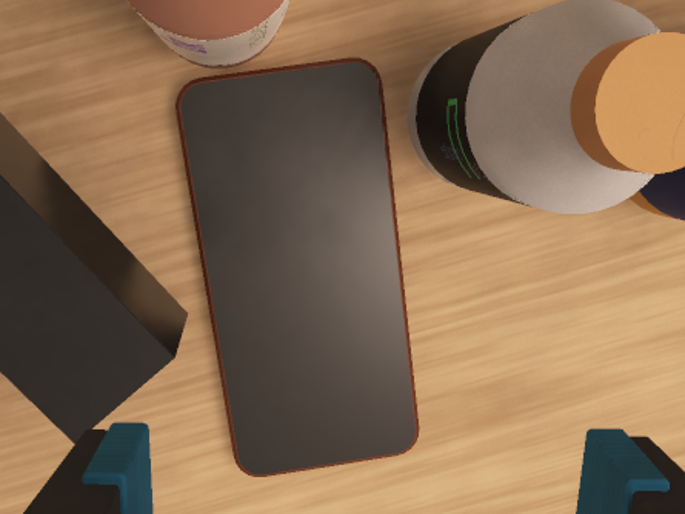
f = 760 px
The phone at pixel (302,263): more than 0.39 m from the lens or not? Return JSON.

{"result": false}

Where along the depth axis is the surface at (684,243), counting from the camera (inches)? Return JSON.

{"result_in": 12.6}

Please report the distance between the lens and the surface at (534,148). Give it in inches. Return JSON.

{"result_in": 7.7}

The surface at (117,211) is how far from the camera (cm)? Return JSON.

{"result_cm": 28.7}

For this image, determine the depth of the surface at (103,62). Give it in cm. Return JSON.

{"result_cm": 27.8}

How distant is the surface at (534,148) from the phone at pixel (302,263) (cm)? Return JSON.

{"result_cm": 11.8}

